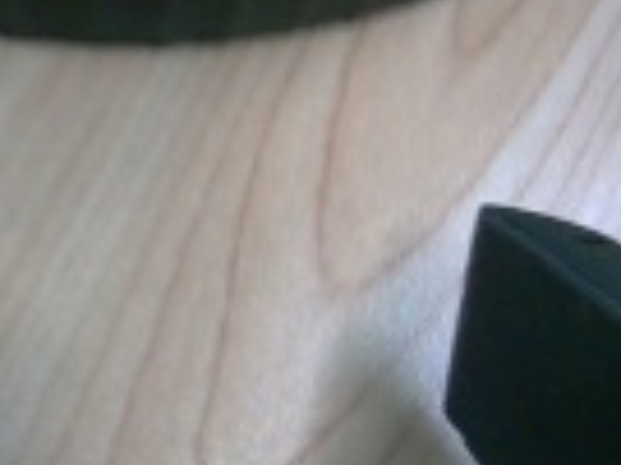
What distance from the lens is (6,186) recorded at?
0.118 m

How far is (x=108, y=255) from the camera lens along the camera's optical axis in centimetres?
11.7

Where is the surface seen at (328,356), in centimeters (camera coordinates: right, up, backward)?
(0.2, -1.4, -11.8)

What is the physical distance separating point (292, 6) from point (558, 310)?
0.061 meters

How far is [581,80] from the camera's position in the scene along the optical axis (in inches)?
5.66

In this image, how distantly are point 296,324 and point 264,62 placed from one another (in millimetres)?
37

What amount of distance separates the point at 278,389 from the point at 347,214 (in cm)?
2.4

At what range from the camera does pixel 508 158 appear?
0.135 m

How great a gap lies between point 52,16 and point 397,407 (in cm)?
6.2

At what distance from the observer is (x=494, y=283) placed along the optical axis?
9.4 cm

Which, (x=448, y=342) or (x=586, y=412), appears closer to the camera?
(x=586, y=412)

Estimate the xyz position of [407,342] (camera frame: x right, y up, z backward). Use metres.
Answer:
(0.010, -0.013, -0.121)

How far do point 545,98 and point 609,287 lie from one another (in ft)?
0.203

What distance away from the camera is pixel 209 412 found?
4.38 inches

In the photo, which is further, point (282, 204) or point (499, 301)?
point (282, 204)

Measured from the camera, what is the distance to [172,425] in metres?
0.110

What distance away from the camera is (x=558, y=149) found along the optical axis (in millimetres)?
138

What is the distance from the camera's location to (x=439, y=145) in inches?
5.28

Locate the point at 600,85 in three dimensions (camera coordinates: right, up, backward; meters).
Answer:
(0.036, 0.019, -0.144)

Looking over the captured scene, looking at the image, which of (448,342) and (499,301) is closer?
(499,301)
